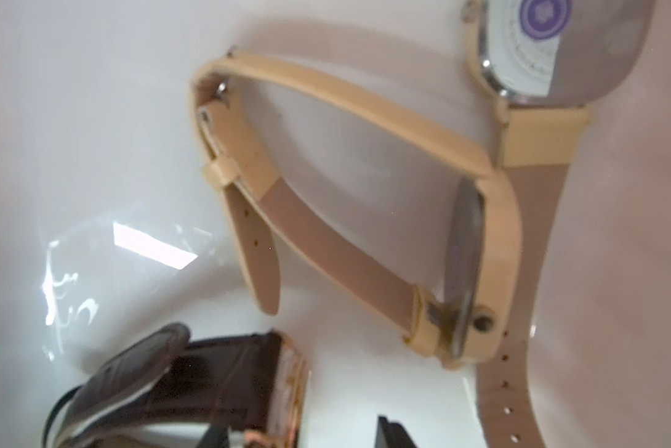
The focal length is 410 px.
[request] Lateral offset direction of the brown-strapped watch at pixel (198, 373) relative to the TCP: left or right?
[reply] left
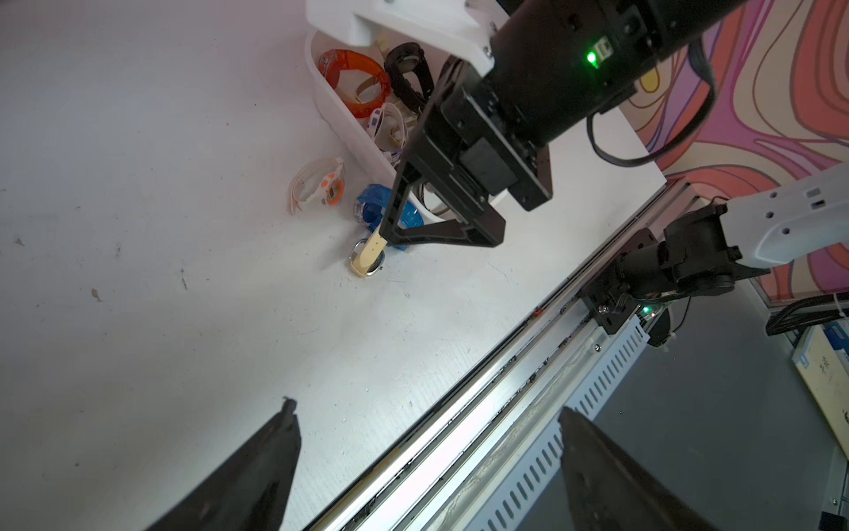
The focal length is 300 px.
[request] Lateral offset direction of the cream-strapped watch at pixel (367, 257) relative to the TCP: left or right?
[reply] left
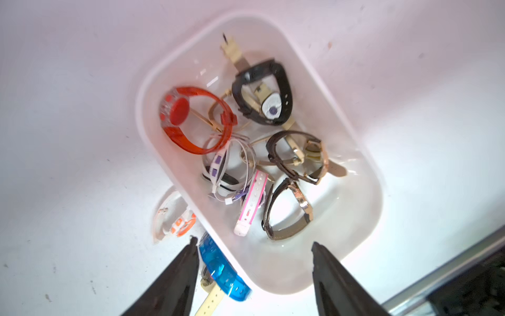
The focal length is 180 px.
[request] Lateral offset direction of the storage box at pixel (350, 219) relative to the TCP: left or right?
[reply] right
